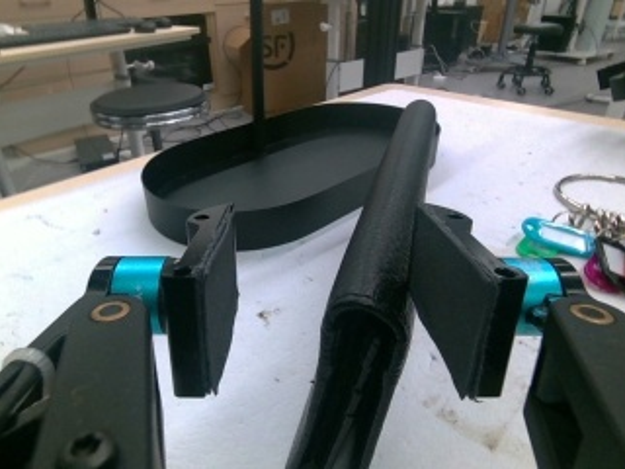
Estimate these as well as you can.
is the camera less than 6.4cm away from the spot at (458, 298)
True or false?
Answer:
False
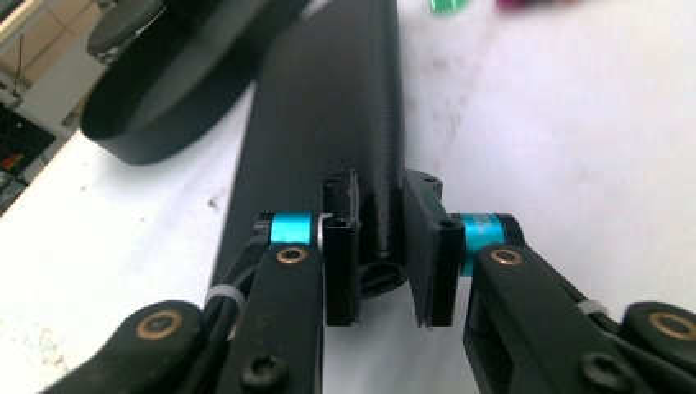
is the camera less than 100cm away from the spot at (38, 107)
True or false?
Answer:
False
